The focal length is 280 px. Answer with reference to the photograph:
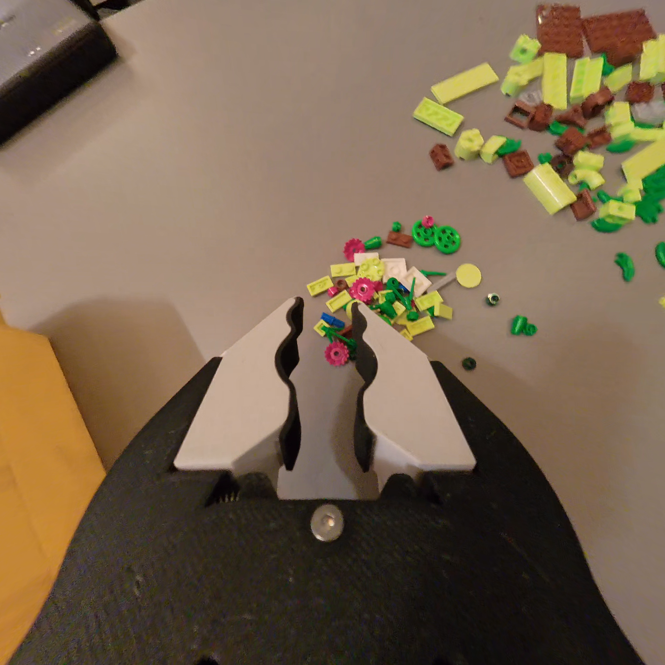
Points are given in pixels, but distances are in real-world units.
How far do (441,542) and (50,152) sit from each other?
0.328 meters

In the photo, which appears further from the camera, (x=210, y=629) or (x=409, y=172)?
(x=409, y=172)

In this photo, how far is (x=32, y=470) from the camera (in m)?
0.125

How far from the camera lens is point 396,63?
21.8 cm

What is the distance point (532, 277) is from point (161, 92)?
0.306m

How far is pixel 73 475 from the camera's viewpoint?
0.142m

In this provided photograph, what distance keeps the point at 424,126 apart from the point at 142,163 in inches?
8.30

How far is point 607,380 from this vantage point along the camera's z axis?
0.171 meters

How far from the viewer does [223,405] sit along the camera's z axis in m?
0.078

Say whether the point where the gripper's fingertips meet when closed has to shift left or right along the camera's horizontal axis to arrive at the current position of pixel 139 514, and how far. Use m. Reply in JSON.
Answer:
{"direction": "left", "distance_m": 0.038}

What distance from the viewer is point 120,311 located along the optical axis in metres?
0.185

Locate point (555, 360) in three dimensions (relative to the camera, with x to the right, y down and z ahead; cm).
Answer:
(13.9, 1.7, 17.4)

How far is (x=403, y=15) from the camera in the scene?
22.7cm

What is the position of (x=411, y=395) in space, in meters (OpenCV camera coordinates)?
(0.023, 0.018, 0.081)

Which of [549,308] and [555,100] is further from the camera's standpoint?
[555,100]

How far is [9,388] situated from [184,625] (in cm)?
16.6

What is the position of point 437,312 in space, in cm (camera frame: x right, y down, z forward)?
(6.4, -1.2, 17.1)

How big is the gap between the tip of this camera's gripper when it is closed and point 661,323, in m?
0.210

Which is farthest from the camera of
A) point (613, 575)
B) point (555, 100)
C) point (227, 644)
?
point (555, 100)

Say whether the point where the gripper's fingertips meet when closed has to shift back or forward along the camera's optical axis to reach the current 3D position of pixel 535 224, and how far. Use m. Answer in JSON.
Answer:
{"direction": "forward", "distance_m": 0.039}

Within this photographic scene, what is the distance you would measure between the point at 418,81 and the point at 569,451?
27.8 cm

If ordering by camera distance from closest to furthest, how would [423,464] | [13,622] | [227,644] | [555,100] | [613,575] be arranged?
[227,644]
[423,464]
[13,622]
[613,575]
[555,100]

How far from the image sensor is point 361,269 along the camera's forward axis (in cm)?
18.2

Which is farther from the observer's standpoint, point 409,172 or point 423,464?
point 409,172

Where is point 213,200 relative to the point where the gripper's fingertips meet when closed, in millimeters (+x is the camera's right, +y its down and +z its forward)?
(-85, -80, 47)

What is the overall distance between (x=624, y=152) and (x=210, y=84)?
0.312 meters

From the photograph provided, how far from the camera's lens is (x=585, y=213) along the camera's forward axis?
186 millimetres
